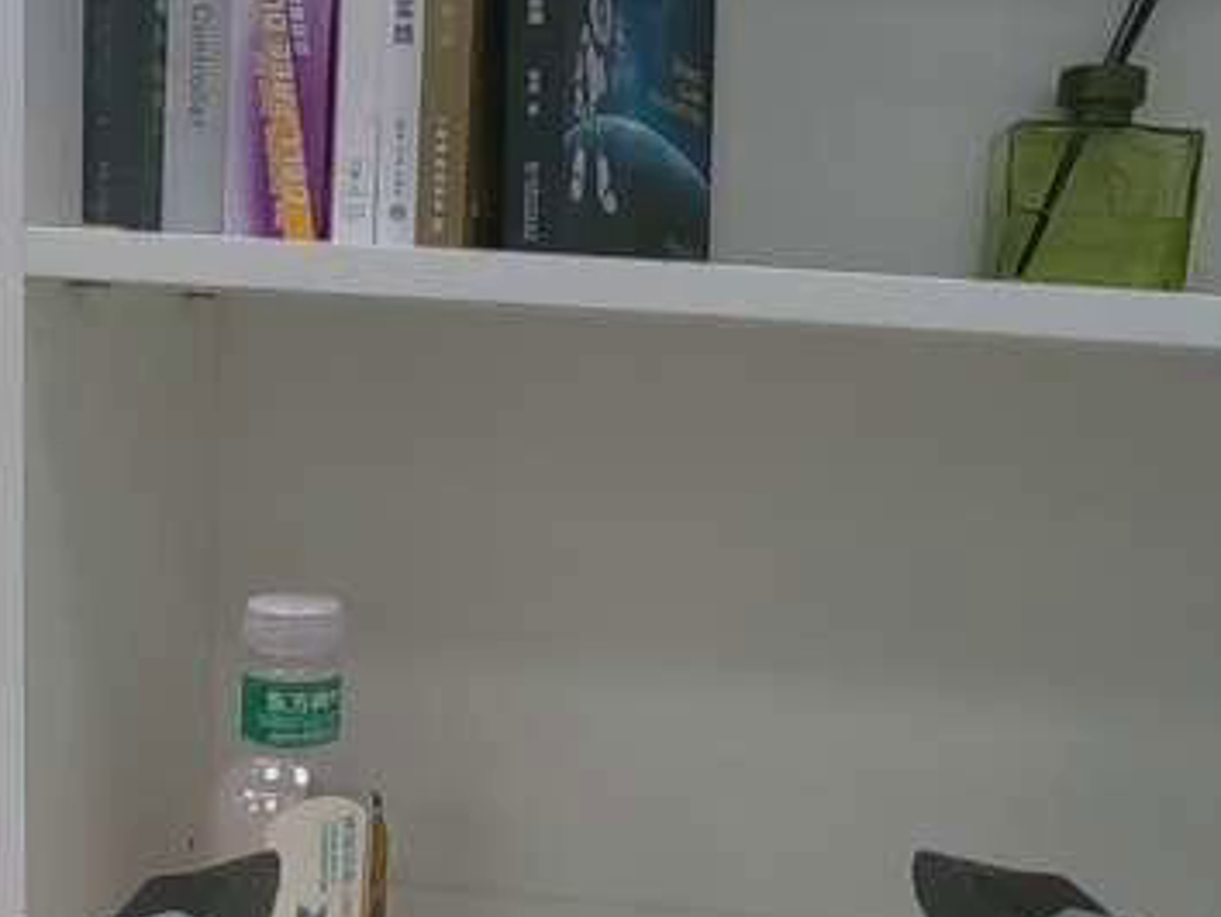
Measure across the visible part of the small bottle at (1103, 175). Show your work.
True span ≈ 9.2 cm
Endpoints: (994, 164), (1200, 186)
Span in pixels = √((1200 - 994)² + (186 - 164)²) = 207 px
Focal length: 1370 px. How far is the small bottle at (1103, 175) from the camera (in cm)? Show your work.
Distance = focal length · true span / span in pixels = 1370 · 9.2 / 207 = 60.9 cm
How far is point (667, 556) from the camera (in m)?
0.713
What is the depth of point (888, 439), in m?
0.693
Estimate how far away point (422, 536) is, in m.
0.723
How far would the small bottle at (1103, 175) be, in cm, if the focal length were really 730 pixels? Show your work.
Distance = focal length · true span / span in pixels = 730 · 9.2 / 207 = 32.4 cm
